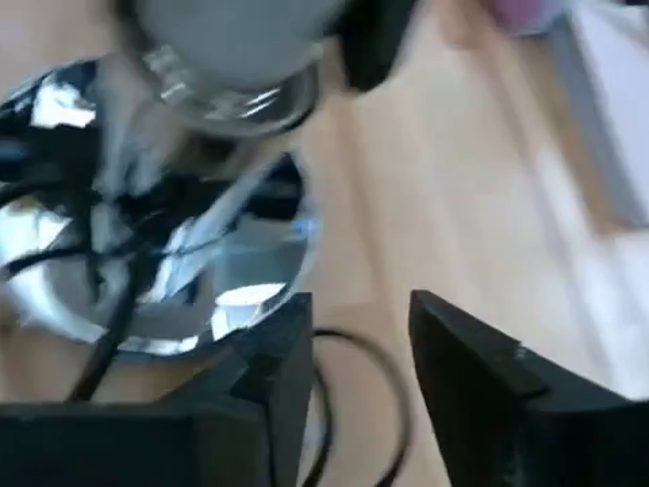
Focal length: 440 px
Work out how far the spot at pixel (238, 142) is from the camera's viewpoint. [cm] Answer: about 8 cm
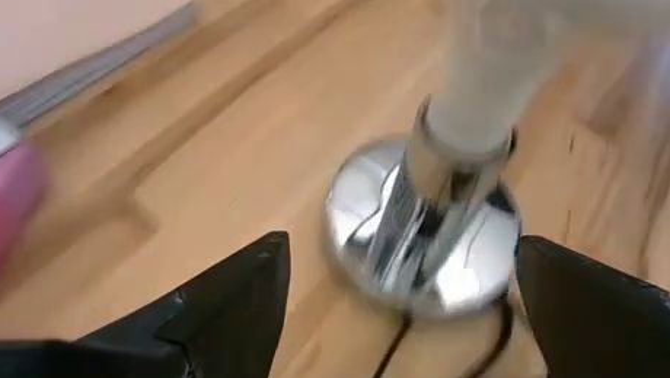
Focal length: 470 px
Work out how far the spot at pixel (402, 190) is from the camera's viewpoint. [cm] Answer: about 21 cm
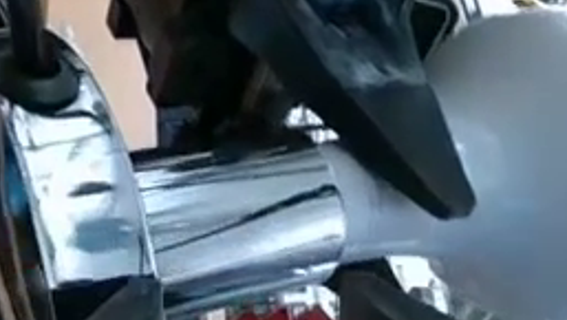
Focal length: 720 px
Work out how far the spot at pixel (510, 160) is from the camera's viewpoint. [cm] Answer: about 20 cm
